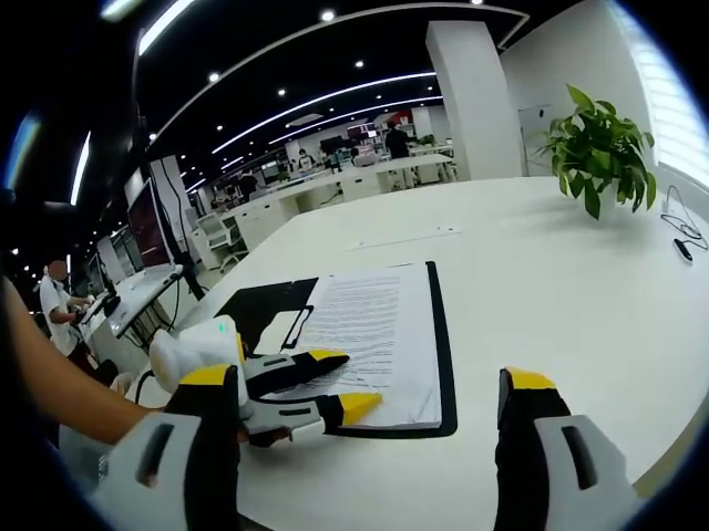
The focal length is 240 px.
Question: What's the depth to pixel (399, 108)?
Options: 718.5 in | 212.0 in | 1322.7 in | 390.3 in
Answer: 212.0 in

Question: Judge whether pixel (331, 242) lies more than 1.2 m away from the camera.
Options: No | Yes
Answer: No

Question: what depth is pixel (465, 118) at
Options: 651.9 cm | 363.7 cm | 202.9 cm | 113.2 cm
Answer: 202.9 cm

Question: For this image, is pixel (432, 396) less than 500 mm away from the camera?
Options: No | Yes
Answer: Yes

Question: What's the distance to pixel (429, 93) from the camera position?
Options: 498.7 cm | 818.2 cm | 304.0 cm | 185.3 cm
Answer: 498.7 cm

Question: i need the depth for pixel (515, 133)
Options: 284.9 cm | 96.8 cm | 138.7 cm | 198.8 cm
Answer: 198.8 cm

